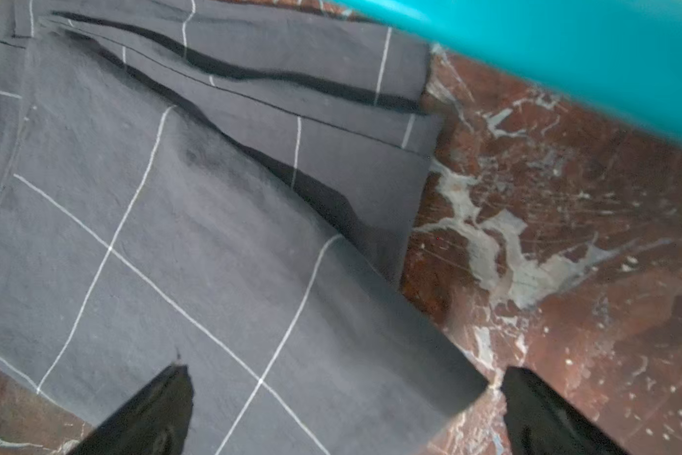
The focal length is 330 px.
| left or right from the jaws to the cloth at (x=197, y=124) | Left |
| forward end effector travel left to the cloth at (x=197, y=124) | 4 in |
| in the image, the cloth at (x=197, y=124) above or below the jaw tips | Above |
